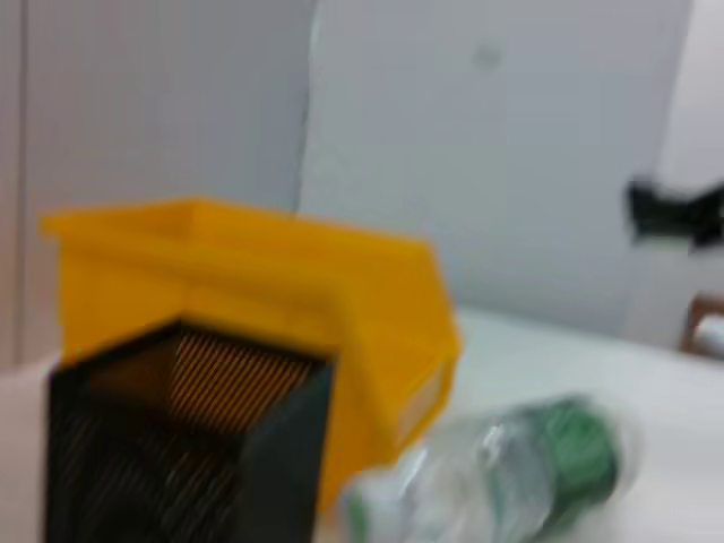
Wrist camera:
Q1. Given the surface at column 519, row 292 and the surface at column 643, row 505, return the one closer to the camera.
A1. surface at column 643, row 505

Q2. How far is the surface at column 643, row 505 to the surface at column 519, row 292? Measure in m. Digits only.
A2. 0.404

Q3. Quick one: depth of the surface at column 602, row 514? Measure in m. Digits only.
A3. 0.336

